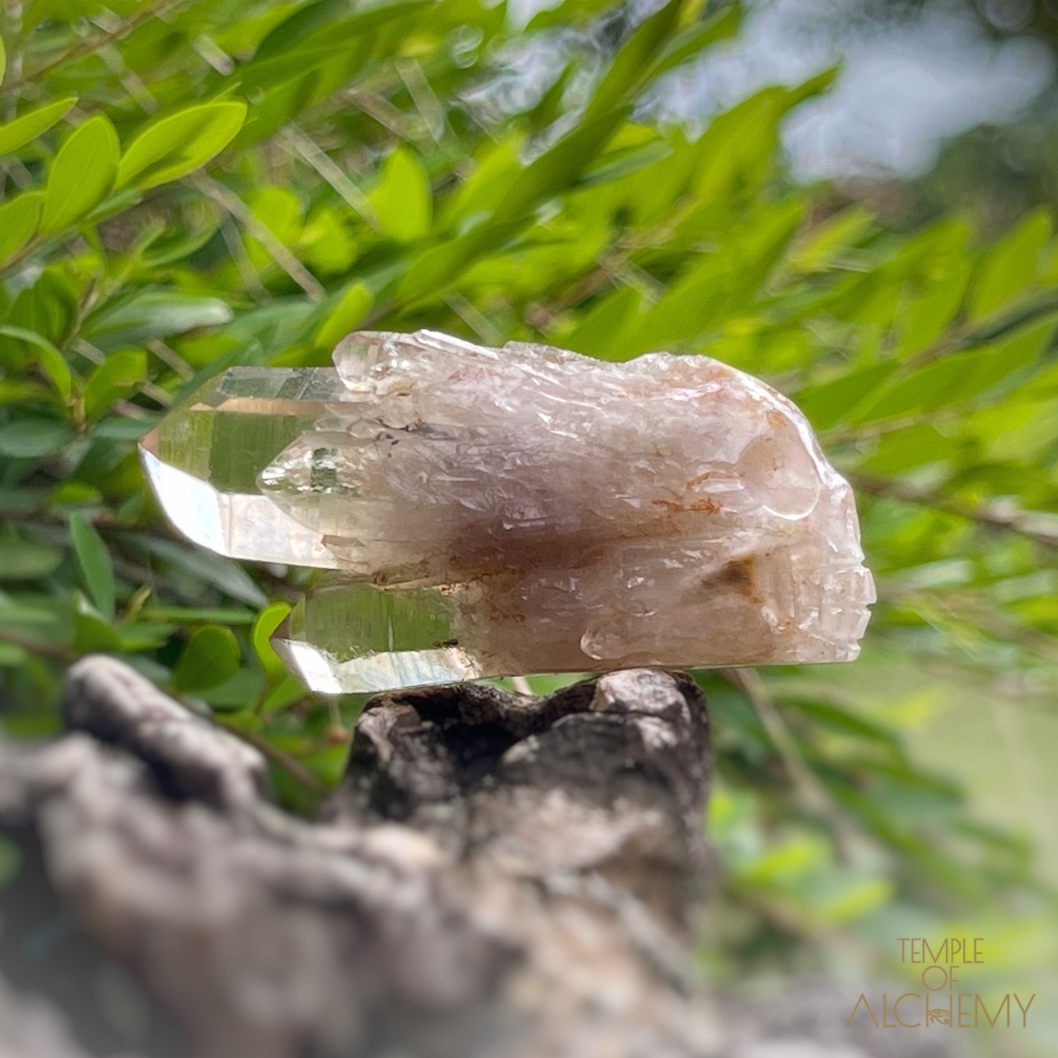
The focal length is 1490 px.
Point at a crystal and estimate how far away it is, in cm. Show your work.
Location: (522, 511)
Endpoints: (147, 468), (861, 553)
Span in pixels = √((861 − 147)² + (553 − 468)²) = 719 px
Real span ≈ 7.3 cm
Depth = focal length × real span / span in pixels = 1490 × 7.3 / 719 = 15.1 cm
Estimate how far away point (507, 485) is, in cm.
14.9
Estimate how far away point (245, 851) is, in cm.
14.6
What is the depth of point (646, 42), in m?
0.18
